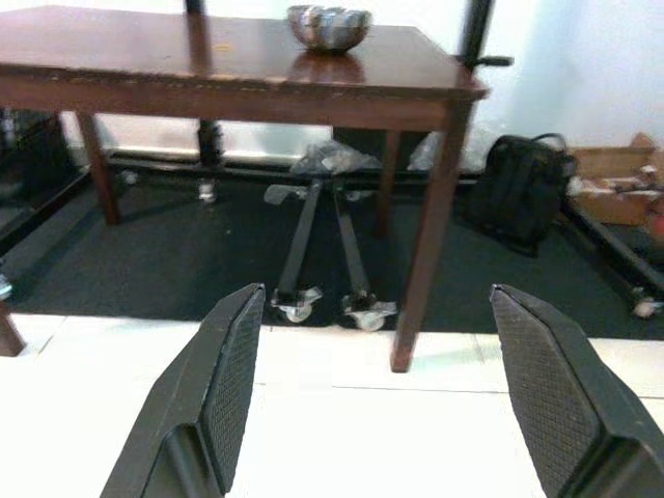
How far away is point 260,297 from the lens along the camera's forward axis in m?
0.110

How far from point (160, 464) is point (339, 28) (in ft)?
2.486

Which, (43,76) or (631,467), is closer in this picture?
(631,467)

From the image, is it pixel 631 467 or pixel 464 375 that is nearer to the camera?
pixel 631 467

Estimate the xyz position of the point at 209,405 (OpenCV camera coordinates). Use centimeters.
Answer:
(-2.1, 2.8, 7.2)

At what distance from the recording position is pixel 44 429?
2.675 feet

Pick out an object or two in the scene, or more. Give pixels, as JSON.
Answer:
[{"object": "black mat", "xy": [156, 249]}]

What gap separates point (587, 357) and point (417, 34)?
1.079 meters

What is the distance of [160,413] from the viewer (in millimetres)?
69

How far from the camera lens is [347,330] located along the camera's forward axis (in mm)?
1073

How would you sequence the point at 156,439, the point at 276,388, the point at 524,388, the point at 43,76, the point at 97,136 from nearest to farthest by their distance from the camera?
the point at 156,439 → the point at 524,388 → the point at 43,76 → the point at 276,388 → the point at 97,136

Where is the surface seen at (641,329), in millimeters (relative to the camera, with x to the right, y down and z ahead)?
(815, 231, 1098)

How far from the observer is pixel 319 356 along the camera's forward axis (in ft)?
3.273

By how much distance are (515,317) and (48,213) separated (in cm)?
144.9

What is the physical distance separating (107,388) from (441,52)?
980 millimetres

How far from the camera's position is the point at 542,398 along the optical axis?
8.4cm

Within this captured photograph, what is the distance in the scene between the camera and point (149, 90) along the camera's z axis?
0.602 m

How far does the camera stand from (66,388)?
0.889m
